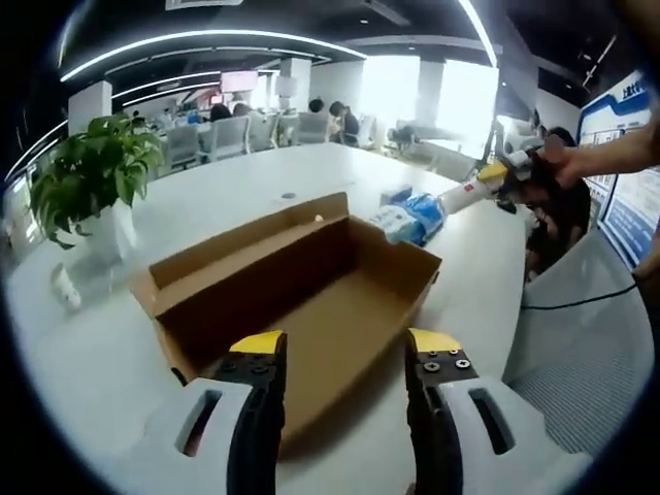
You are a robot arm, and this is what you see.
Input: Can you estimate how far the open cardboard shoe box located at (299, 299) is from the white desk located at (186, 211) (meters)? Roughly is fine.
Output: 0.42 m.
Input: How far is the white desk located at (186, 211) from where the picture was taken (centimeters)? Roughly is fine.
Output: 47 cm.
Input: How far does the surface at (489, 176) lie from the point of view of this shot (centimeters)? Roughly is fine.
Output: 25 cm.
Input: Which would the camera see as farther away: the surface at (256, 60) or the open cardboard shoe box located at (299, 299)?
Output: The surface at (256, 60).
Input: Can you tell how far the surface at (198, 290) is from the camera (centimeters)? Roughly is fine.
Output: 18 cm.
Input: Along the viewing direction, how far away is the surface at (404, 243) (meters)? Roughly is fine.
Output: 0.28 m.
